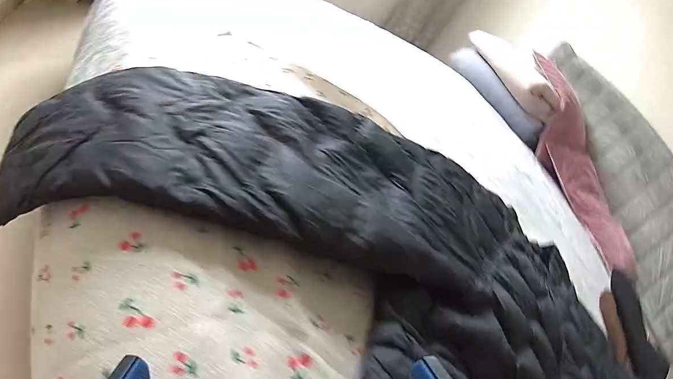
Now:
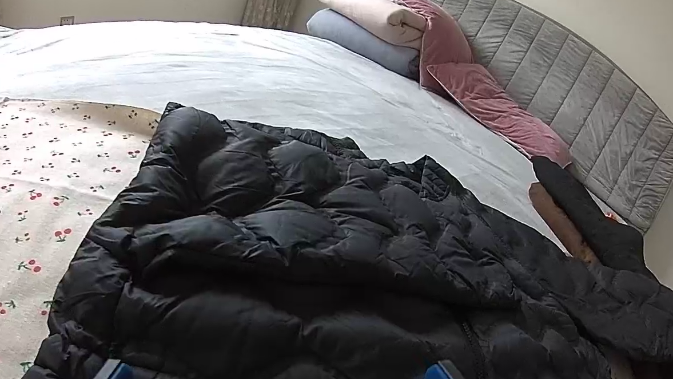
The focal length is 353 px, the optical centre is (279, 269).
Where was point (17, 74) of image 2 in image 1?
[217, 4]
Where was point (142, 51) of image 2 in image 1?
[332, 34]
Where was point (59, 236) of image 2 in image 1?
hidden
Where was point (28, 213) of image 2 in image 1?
hidden
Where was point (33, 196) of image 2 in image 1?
hidden
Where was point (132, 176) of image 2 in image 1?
hidden
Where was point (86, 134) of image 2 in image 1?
hidden
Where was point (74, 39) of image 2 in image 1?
out of view
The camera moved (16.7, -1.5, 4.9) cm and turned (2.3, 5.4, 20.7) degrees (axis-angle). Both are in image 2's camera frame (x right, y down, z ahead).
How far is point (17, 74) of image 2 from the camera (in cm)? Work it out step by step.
Same point in image 1: (217, 4)
Lens distortion: too large to triangulate
Depth ≈ 43.1 cm
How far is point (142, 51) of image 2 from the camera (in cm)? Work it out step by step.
Same point in image 1: (332, 34)
Lens distortion: too large to triangulate
Depth ≈ 61.8 cm
